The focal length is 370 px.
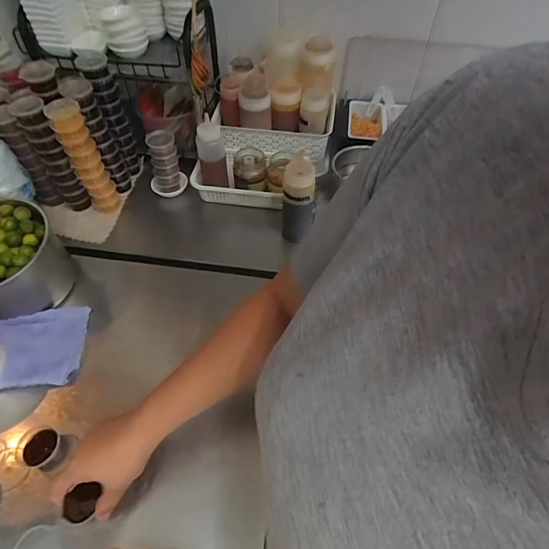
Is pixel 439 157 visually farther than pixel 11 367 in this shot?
No

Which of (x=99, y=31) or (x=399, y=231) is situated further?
(x=99, y=31)

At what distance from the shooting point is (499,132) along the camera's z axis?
0.182 meters

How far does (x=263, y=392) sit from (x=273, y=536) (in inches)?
3.36

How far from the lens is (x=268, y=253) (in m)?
0.832

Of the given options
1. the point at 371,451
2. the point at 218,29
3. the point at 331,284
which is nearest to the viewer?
the point at 371,451

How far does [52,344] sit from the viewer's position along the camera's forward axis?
0.561m

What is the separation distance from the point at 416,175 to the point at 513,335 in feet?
0.323

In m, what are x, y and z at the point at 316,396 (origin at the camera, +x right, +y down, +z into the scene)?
(0.026, 0.075, 0.227)

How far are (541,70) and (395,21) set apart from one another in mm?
675

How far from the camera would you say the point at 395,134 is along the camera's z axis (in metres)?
0.237

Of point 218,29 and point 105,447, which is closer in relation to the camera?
point 105,447

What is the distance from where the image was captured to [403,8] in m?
0.700

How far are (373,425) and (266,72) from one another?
75.5 centimetres

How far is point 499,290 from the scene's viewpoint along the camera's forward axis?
16.5cm

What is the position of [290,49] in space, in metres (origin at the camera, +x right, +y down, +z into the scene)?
(0.030, -0.432, 0.710)

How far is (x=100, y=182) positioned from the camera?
685 mm

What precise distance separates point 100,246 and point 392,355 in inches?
24.97

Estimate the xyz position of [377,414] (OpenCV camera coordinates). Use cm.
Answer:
(5.4, 7.4, 19.5)

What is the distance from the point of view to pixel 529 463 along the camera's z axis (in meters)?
0.147

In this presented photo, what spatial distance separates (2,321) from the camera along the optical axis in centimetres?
57.6

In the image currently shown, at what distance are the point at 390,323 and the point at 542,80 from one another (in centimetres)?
14.0

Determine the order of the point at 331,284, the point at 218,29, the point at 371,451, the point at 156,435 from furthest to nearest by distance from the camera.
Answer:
the point at 218,29 → the point at 156,435 → the point at 331,284 → the point at 371,451
